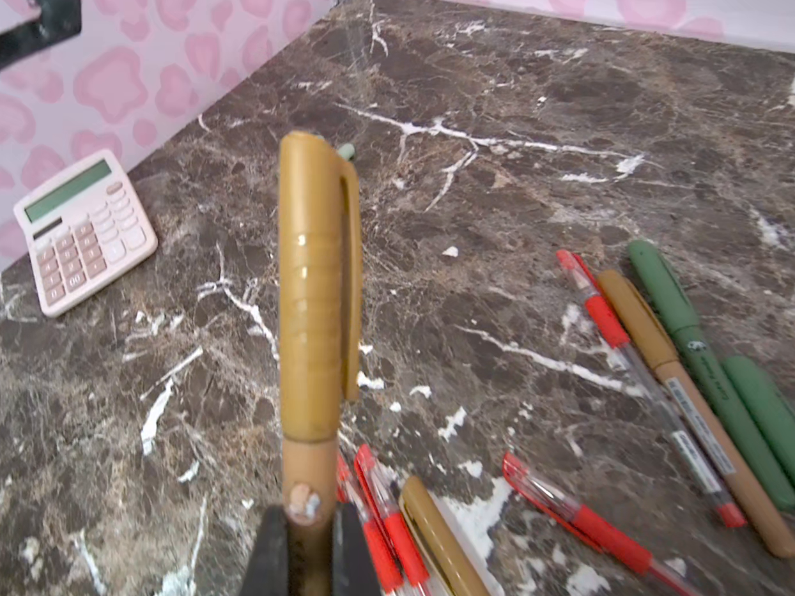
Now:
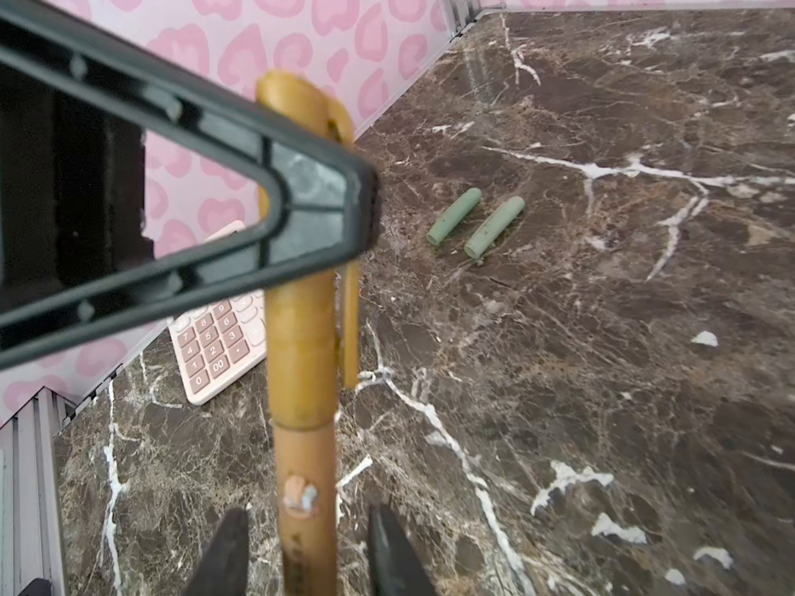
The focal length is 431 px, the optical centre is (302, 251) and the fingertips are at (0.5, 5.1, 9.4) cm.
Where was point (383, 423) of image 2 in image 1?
[216, 321]
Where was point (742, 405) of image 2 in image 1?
[461, 294]
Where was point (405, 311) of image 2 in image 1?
[249, 234]
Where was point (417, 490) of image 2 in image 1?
[234, 369]
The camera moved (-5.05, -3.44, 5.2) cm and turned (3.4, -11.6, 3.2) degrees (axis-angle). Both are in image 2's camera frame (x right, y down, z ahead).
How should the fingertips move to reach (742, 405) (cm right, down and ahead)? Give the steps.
Match in image 1: (461, 294)
Lens distortion: small
With the camera's turn undone = (461, 294) rotated by (-3.4, 11.6, -3.2) degrees = (575, 313)
Parallax in x = 575 − 742 = -167 px
Pixels from centre = 575 − 302 = 273 px
Depth = (focal length × move right − pixels from centre × move ahead) / parallax = (431 × (-5.05) − 273 × 5.2) / (-167) = (-2176.55 − 1419.6) / (-167) = -3596.15 / (-167) = 21.5 cm
Right of the camera ≈ 22.1 cm
Down from the camera ≈ 7.2 cm
From the fingertips = (right, down, depth) − fingertips = (22.1, 7.2, 21.5) − (0.5, 5.1, 9.4) = (21.6, 2.1, 12.1) cm
Between the fingers? no
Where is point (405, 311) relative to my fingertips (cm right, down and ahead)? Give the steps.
Match in image 1: (249, 234)
Lens distortion: small
With the camera's turn undone = (249, 234) rotated by (-3.4, 11.6, -3.2) degrees = (336, 260)
Parallax in x = 336 − 405 = -69 px
Pixels from centre = 336 − 302 = 34 px
Depth = (focal length × move right − pixels from centre × move ahead) / parallax = (431 × (-5.05) − 34 × 5.2) / (-69) = (-2176.55 − 176.8) / (-69) = -2353.35 / (-69) = 34.1 cm
Right of the camera ≈ 8.2 cm
Down from the camera ≈ 4.4 cm
From the fingertips = (right, down, depth) − fingertips = (8.2, 4.4, 34.1) − (0.5, 5.1, 9.4) = (7.7, -0.7, 24.7) cm
Between the fingers? no
